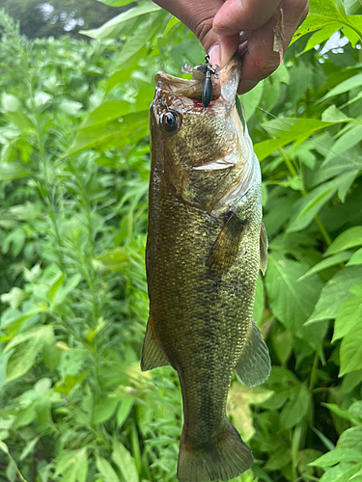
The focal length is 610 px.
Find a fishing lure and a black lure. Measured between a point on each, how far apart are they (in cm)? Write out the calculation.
Fishing lure: at (203, 75), depth ≈ 43.9 cm
Black lure: at (208, 82), depth ≈ 43.2 cm
Gap in the image plane ≈ 0.8 cm
Depth gap = 43.9 - 43.2 = 0.7 cm
Total distance = √(gap in the image plane² + depth gap²) = √(0.8² + 0.7²) = 1.1 cm
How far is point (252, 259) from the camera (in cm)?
48.5
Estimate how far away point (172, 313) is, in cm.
46.7
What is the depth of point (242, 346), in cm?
49.3
